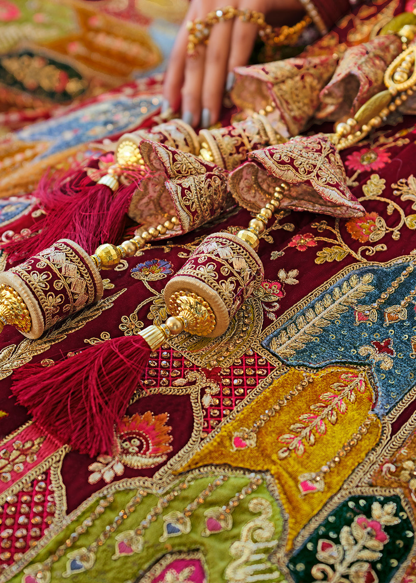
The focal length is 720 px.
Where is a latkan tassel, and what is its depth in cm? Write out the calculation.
Location: (86, 393)
Endpoints: (39, 425), (154, 326)
Span in pixels = sqrt((154 - 39)^2 + (425 - 326)^2) = 152 px
Physical span ≈ 5.8 cm
Depth = focal length * physical span / span in pixels = 720 * 5.8 / 152 = 27.5 cm
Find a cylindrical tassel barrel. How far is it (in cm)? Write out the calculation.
Location: (218, 278)
Endpoints: (177, 314), (248, 245)
Span in pixels = sqrt((248 - 177)^2 + (314 - 245)^2) = 99 px
Physical span ≈ 4.0 cm
Depth = focal length * physical span / span in pixels = 720 * 4.0 / 99 = 29.1 cm
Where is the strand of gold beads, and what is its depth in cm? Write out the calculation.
Location: (130, 245)
Endpoints: (95, 263), (178, 220)
Span in pixels = sqrt((178 - 95)^2 + (263 - 220)^2) = 93 px
Physical span ≈ 4.1 cm
Depth = focal length * physical span / span in pixels = 720 * 4.1 / 93 = 31.7 cm
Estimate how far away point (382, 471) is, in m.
0.267
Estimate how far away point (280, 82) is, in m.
0.380
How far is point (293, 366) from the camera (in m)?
0.292
